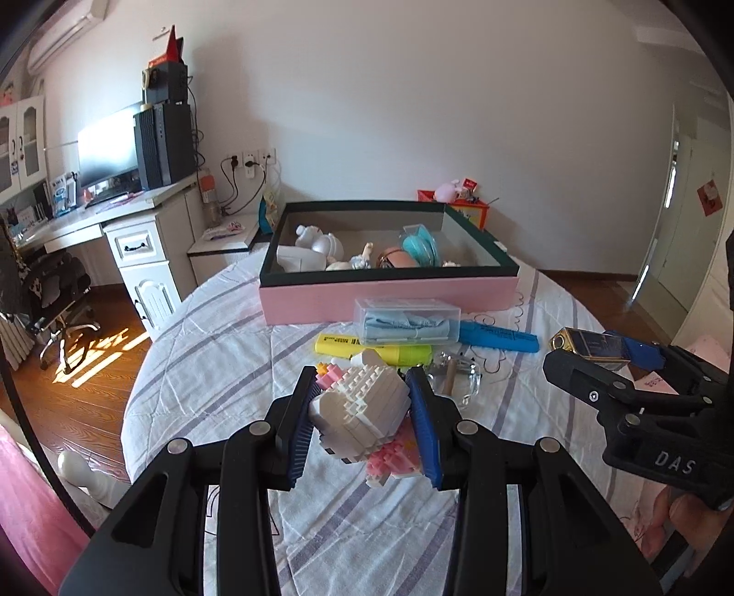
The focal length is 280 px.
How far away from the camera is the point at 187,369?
217 mm

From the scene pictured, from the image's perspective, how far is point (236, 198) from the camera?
128.0 cm

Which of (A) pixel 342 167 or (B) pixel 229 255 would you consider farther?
(A) pixel 342 167

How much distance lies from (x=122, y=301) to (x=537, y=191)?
2.82 m

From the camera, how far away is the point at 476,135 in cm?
123.4

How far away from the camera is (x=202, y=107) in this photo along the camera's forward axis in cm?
98.9

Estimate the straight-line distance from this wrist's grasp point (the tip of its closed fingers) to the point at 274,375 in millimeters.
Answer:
121

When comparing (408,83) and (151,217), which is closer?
(151,217)

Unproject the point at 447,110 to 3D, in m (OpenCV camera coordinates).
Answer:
(0.448, -0.977, 1.156)

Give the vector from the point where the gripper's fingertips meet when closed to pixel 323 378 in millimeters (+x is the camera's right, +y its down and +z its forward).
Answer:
(-15, -2, -16)

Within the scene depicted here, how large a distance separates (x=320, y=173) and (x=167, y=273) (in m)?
0.86

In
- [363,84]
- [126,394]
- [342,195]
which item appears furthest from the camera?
[342,195]

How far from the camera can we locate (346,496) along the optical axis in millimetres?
145

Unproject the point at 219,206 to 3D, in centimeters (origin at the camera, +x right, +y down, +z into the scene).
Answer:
(-73.1, -49.6, 128.1)

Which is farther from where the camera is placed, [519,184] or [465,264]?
[519,184]

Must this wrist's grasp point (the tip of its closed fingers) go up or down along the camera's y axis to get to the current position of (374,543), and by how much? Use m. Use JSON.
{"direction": "down", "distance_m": 0.105}

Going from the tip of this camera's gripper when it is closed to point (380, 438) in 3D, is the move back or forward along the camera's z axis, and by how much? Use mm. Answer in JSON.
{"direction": "back", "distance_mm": 38}

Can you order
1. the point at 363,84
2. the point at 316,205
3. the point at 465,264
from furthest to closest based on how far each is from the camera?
the point at 363,84 → the point at 316,205 → the point at 465,264

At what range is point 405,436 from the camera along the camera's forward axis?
0.10 m

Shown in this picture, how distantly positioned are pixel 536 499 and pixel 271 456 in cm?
7.4

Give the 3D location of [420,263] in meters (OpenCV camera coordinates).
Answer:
(0.073, -0.046, 0.337)

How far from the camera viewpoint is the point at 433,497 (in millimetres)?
143

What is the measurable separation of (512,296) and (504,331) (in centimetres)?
6.4

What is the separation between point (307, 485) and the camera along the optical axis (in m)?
0.15

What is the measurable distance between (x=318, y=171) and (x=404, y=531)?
1423 mm

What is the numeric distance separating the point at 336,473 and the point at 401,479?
0.138 feet

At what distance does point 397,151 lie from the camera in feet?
4.17
